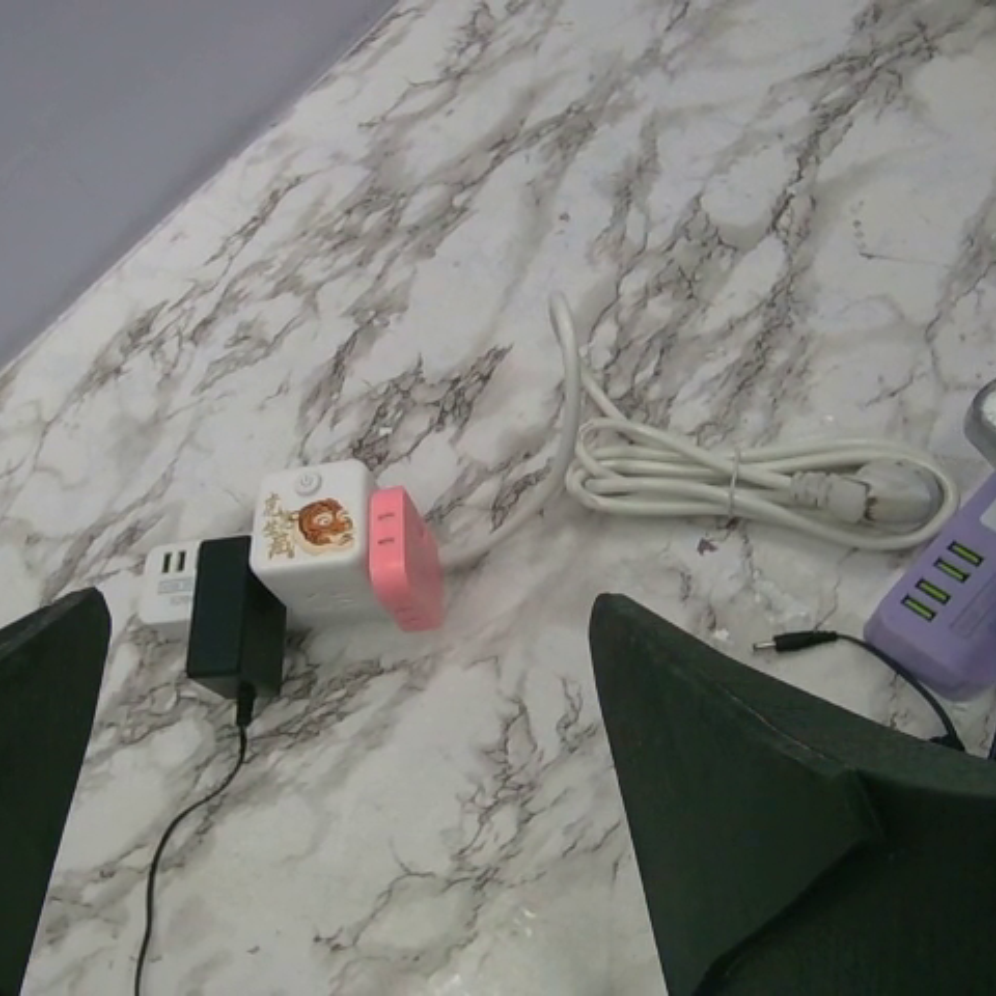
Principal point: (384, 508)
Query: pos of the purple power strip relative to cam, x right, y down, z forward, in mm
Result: (226, 46, 329)
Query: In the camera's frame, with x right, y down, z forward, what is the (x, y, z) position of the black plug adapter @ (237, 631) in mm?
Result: (-70, 58, 385)
